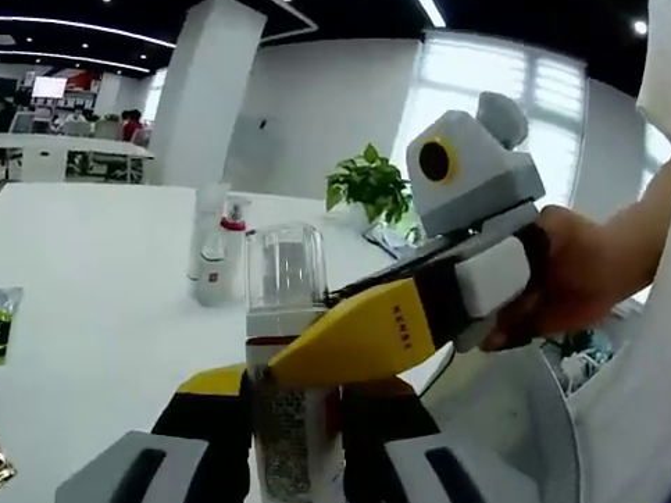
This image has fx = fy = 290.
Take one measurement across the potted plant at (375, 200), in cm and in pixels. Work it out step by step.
Actual size ≈ 38.2 cm
Edges: (338, 166), (398, 222)
Apparent size = √((398 − 338)² + (222 − 166)²) = 82 px
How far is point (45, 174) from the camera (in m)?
1.578
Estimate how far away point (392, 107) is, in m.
2.557
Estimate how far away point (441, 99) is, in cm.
228.6
